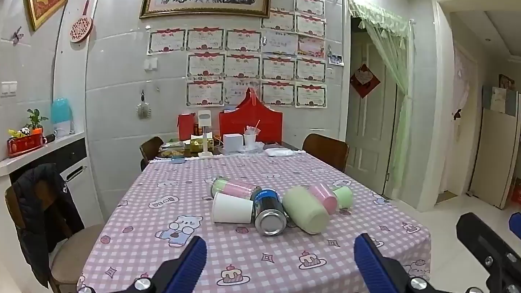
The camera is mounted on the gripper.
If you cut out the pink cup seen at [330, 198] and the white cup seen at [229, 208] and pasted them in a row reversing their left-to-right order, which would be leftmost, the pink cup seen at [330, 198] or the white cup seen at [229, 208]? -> the pink cup
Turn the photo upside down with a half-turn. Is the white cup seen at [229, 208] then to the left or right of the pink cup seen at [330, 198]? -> right
